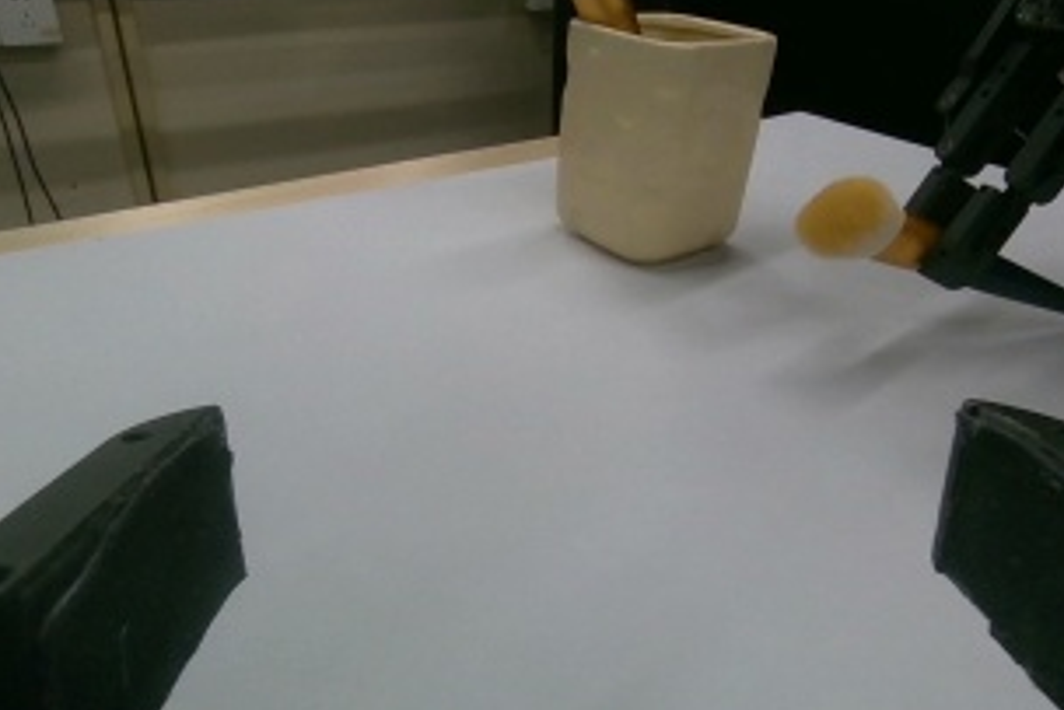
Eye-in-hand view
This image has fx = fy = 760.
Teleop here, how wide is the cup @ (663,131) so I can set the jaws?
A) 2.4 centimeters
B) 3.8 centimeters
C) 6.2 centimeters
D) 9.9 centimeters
D) 9.9 centimeters
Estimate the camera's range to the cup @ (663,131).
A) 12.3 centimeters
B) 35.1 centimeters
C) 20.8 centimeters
B) 35.1 centimeters
